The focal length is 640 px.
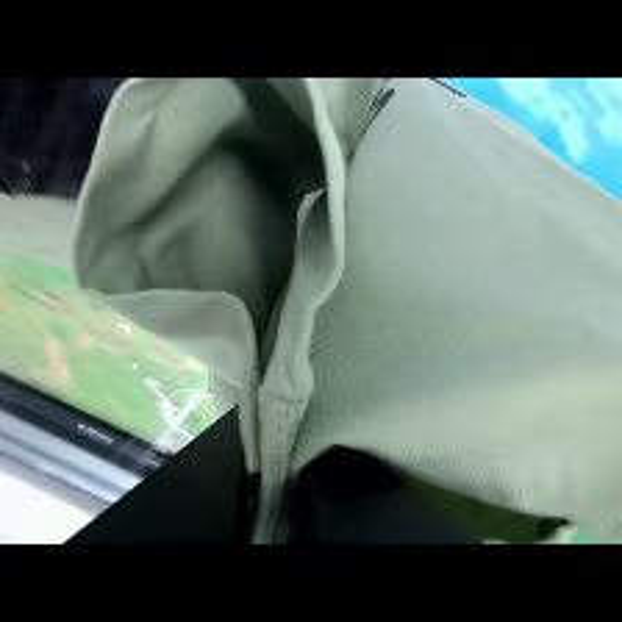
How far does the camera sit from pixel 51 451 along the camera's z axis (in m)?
0.550

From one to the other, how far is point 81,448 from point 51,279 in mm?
152

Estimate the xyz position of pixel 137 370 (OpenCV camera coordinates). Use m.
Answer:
(-0.107, 0.020, 0.511)

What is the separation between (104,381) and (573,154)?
374 mm

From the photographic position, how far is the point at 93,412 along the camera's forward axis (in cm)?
53.7

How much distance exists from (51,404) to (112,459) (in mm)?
70

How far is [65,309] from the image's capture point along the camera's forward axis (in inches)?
19.66

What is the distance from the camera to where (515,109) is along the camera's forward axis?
36.6 cm

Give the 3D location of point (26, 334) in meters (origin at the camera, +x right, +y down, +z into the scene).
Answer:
(-0.197, -0.009, 0.515)

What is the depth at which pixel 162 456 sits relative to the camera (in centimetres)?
54.1

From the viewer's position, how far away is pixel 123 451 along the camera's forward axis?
0.544 meters

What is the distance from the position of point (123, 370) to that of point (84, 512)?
14.7 centimetres

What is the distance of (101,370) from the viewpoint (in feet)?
1.700

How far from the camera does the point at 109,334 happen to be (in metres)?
0.502

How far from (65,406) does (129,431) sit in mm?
58

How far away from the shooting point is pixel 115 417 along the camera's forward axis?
536 millimetres

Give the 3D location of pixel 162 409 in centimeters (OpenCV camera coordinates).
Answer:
(-8.8, 5.3, 52.1)
